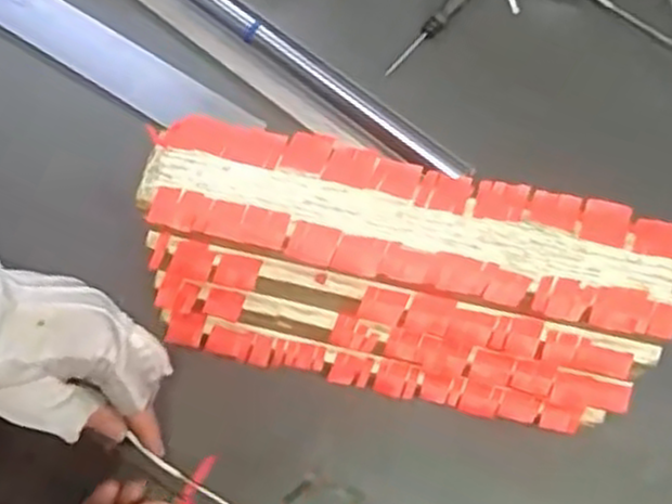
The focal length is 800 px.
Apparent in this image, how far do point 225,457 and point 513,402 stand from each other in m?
0.16

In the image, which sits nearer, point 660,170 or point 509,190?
point 509,190

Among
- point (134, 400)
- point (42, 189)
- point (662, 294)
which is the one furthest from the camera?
point (42, 189)

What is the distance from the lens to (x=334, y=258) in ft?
1.16

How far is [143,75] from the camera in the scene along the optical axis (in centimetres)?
51.1

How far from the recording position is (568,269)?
0.35 m

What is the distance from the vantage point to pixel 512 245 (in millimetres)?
355

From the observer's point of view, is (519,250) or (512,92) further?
(512,92)

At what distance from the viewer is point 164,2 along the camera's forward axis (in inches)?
20.66

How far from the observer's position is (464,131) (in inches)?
20.41

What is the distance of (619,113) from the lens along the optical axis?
0.52 m

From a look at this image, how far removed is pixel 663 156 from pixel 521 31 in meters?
0.12

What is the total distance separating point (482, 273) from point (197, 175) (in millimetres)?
135

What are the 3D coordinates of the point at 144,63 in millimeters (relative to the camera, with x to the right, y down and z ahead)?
(-125, -123, 514)

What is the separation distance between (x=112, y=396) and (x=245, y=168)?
0.453 ft

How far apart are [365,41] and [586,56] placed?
15.0 centimetres

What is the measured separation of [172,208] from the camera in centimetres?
36.0

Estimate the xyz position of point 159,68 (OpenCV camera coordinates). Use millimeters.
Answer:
(-114, -119, 512)

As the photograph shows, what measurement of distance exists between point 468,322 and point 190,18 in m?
0.28

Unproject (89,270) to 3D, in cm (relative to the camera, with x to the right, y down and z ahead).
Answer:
(-14.3, 1.1, 46.0)

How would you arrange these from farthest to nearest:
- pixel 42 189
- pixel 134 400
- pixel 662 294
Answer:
pixel 42 189
pixel 134 400
pixel 662 294

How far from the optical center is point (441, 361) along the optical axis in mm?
410

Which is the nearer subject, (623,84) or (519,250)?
(519,250)
